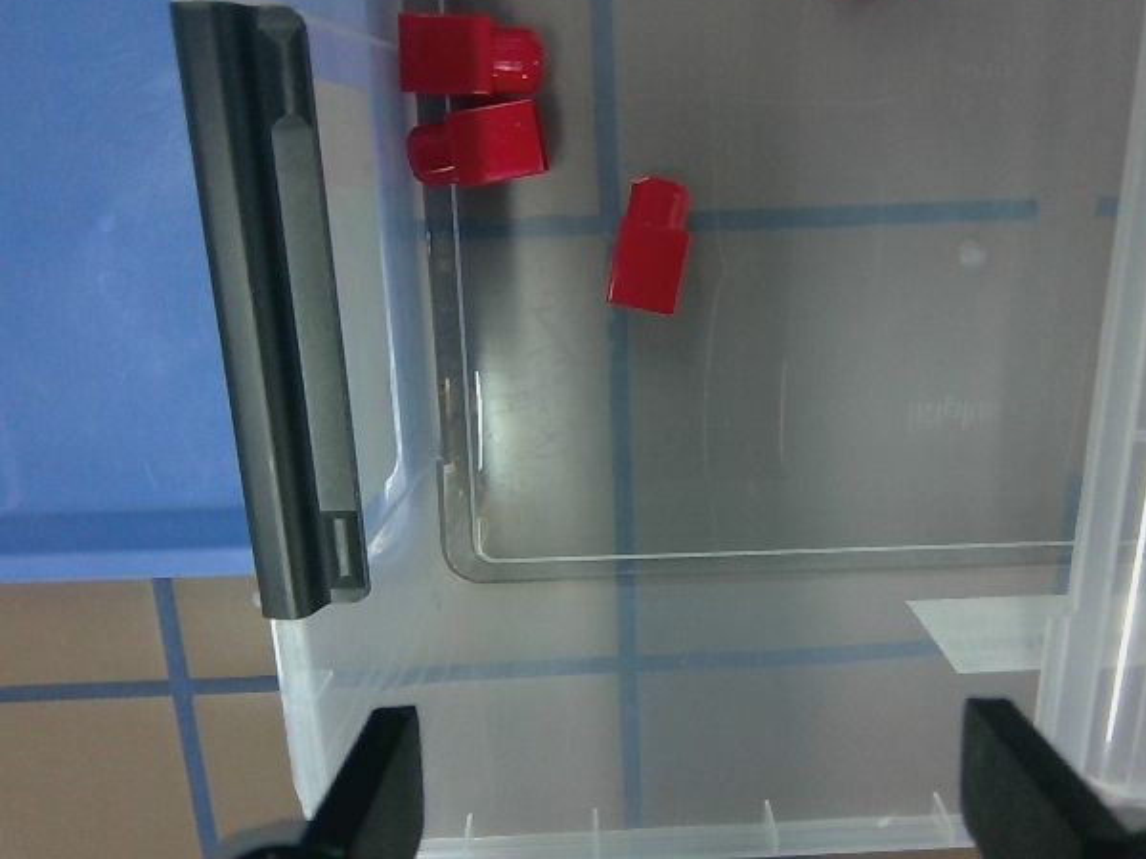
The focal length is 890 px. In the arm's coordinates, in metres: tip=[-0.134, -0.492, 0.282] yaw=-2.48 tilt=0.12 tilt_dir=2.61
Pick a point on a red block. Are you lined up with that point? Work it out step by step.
Red block: at (653, 242)
Going straight down, the gripper lands at: (620, 391)
Error right in the image ≈ 0.014 m
Error up in the image ≈ 0.074 m
Image right, in the arm's axes = (cos(yaw), sin(yaw)) = (cos(-2.48), sin(-2.48)) = (-0.789, -0.614)
Image up, in the arm's axes = (-sin(yaw), cos(yaw)) = (0.614, -0.789)
Move = error right * image right + error up * image up = 0.014 * (-0.789, -0.614) + 0.074 * (0.614, -0.789) = (0.034, -0.067) m
Goal = tip + move = (-0.134, -0.492) + (0.034, -0.067) = (-0.100, -0.559) m
Length of the move = sqrt(0.034^2 + (-0.067)^2) = 0.075 m
Lined up (within 0.02 m)? 0.075 >= 0.02, so no
